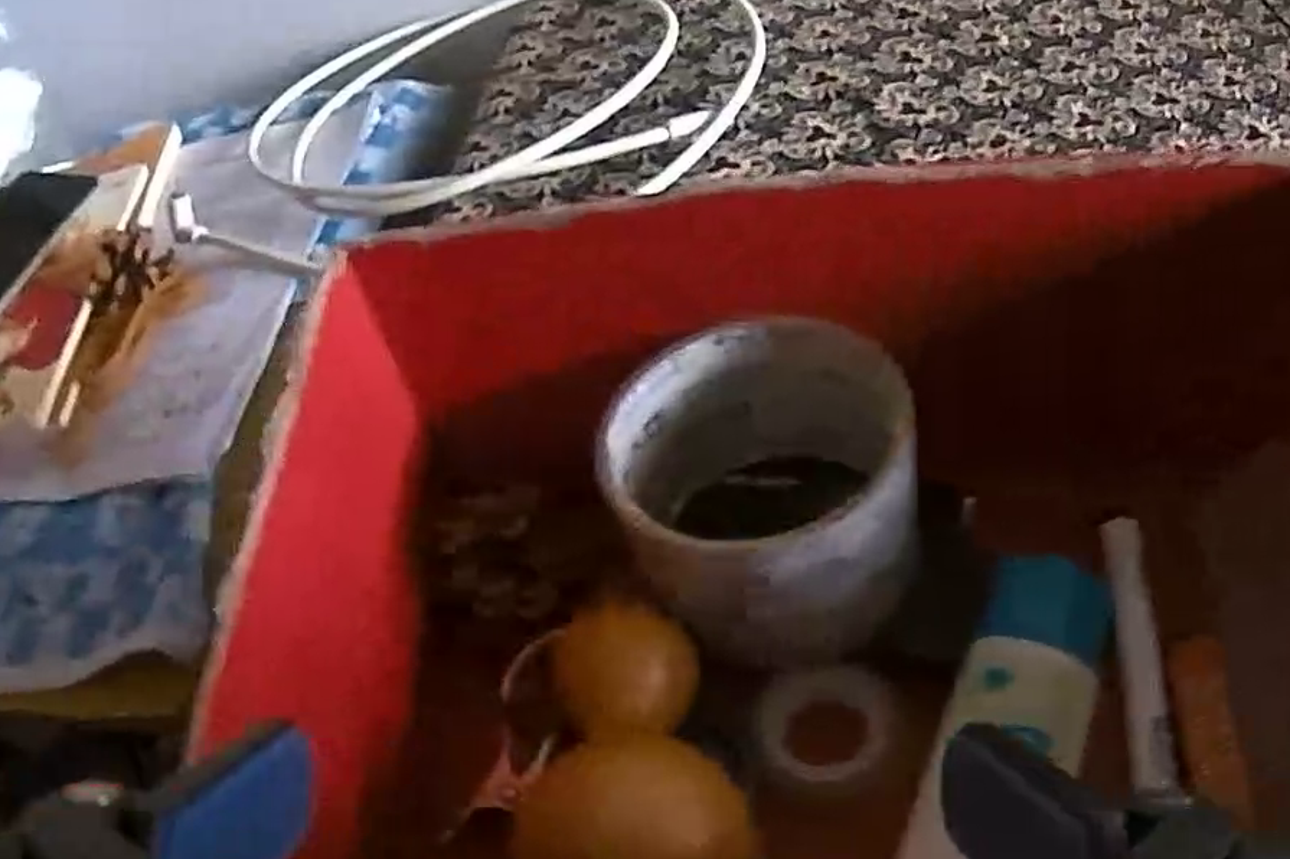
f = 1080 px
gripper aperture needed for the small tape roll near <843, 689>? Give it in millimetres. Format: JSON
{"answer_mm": 39}
